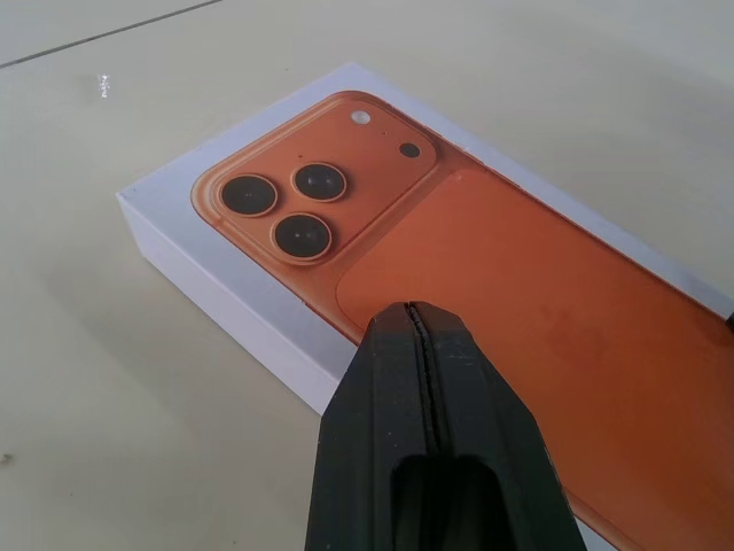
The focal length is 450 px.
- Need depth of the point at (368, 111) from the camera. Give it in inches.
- 5.9 in
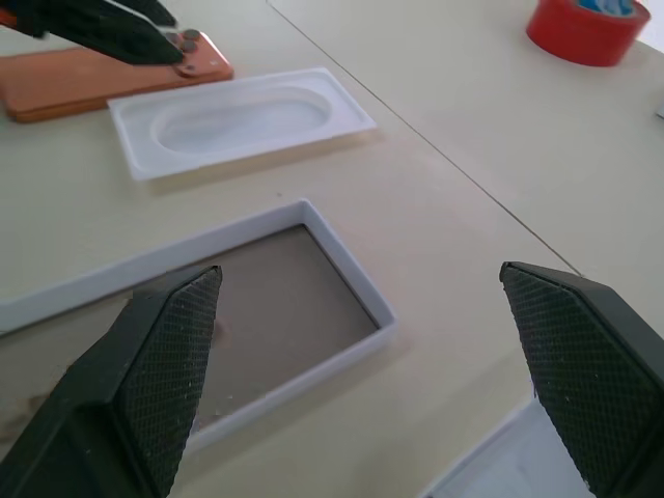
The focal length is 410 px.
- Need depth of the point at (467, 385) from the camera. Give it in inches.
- 7.9 in
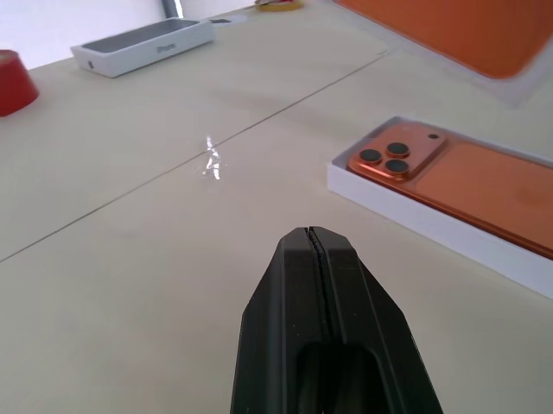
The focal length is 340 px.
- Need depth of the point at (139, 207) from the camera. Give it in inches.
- 9.5 in
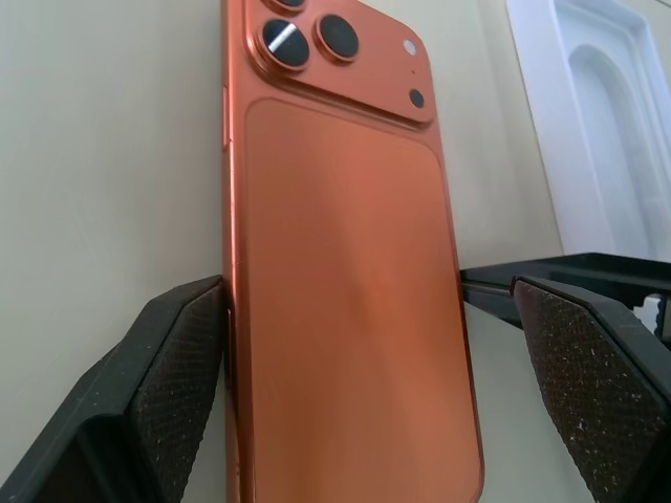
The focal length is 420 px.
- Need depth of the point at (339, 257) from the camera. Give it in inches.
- 4.1 in
